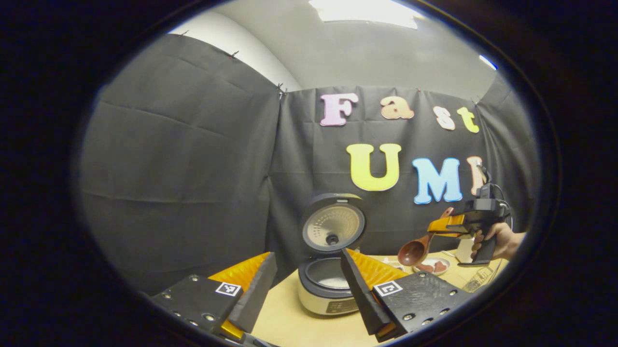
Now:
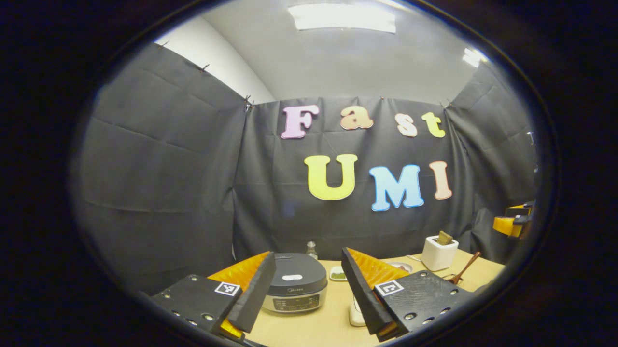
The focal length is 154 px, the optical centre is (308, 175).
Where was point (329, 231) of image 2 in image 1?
[371, 223]
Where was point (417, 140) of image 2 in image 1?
[455, 134]
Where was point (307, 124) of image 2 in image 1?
[347, 112]
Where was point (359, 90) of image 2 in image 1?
[393, 81]
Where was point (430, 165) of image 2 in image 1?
[468, 159]
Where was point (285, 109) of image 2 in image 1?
[322, 96]
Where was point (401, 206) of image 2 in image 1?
[441, 200]
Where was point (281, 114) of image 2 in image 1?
[319, 102]
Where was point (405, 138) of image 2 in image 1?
[444, 130]
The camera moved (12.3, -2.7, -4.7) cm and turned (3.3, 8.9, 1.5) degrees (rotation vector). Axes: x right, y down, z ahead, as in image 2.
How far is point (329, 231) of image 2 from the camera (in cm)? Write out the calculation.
In image 1: (371, 223)
Lens distortion: too large to triangulate
Estimated depth ≈ 92.0 cm
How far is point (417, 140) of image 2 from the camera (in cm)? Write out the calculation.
In image 1: (455, 134)
Lens distortion: too large to triangulate
Estimated depth ≈ 92.9 cm
